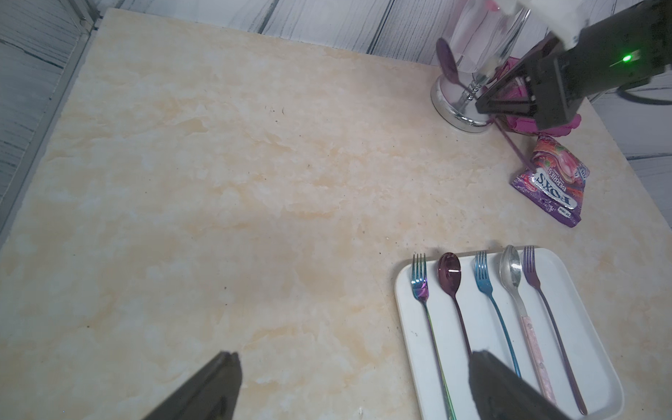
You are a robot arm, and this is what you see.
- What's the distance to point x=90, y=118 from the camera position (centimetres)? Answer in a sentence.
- In camera coordinates, point x=90, y=118 has a depth of 31.1 centimetres.
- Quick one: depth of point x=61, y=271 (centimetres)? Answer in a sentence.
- The range from the camera to point x=61, y=271 is 24.2 centimetres.
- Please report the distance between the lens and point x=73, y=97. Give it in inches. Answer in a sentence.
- Point x=73, y=97 appears at a camera distance of 12.6 inches.
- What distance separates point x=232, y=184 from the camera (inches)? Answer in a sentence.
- The estimated depth of point x=232, y=184 from the camera is 12.5 inches.
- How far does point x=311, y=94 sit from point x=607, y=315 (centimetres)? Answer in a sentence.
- Between point x=607, y=315 and point x=311, y=94, the distance is 57.6 centimetres.
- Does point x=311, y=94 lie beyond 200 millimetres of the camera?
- Yes.
